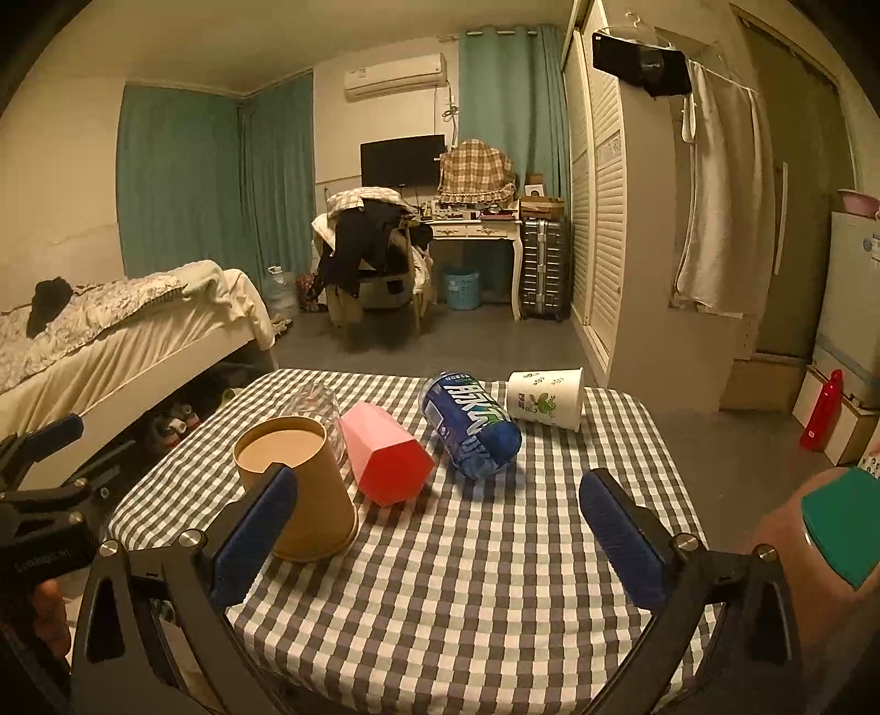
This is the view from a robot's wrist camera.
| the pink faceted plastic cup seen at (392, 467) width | 2.2 in |
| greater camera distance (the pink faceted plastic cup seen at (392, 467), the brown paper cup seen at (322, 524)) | the pink faceted plastic cup |
